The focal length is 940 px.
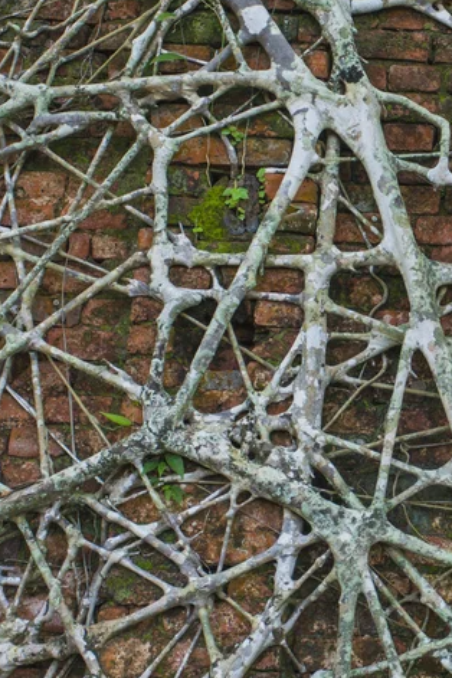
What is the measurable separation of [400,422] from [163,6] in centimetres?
129

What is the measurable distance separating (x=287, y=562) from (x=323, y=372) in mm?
477

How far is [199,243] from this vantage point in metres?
2.48

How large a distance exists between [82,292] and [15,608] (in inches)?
32.2

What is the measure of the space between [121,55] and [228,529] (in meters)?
1.34

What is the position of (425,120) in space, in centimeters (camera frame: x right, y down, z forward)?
(54, -60, 256)

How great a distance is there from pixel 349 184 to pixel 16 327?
971mm

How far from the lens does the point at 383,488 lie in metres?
2.31

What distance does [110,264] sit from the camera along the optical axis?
101 inches

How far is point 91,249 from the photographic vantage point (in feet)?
8.44

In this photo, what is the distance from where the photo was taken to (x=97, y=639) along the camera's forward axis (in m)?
2.30

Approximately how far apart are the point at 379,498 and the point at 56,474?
802 millimetres

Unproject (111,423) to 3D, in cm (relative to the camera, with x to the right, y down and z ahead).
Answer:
(-30, 22, 248)

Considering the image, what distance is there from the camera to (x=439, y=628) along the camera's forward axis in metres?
2.35

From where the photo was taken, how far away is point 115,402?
250cm

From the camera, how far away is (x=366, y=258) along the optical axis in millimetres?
2429

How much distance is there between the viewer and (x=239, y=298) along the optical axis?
2391mm

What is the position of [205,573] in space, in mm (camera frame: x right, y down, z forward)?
(-51, 575, 2322)
